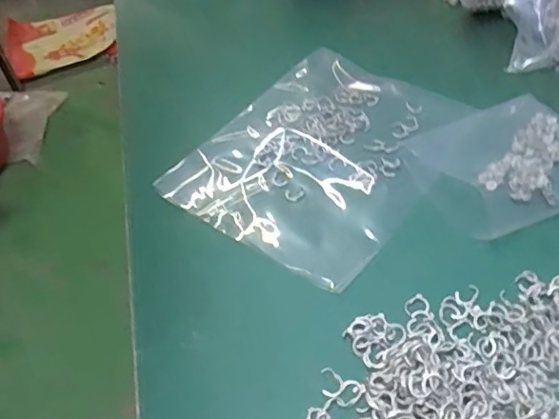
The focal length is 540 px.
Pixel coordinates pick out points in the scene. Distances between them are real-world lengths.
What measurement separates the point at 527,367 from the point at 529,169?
0.198 m

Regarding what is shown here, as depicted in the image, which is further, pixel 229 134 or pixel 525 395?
pixel 229 134

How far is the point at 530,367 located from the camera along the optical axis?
1.245 ft

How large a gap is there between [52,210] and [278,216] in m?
1.193

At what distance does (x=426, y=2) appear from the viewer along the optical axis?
0.755m

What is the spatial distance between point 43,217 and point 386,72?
46.30 inches

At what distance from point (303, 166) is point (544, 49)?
0.334 m

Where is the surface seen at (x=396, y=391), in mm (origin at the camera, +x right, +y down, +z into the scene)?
(81, 126, 367)

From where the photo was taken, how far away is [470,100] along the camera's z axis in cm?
59.7

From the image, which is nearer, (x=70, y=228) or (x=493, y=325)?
(x=493, y=325)

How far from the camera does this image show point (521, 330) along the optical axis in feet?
1.310

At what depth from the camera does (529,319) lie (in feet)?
1.324

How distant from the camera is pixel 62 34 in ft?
6.461

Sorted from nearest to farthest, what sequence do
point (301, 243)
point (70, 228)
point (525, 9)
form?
point (301, 243) < point (525, 9) < point (70, 228)

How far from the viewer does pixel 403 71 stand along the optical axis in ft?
2.129

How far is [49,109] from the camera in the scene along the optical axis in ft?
5.801

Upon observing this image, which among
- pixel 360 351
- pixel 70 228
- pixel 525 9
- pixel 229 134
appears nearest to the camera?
pixel 360 351

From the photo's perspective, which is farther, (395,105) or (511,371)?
(395,105)

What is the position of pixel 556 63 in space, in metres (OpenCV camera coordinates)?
(0.327, -0.173, 0.624)

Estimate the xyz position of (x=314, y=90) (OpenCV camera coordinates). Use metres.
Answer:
(0.041, -0.136, 0.614)

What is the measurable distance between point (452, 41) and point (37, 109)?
1490mm

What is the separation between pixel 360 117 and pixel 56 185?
125.7 centimetres

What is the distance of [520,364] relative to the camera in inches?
14.92
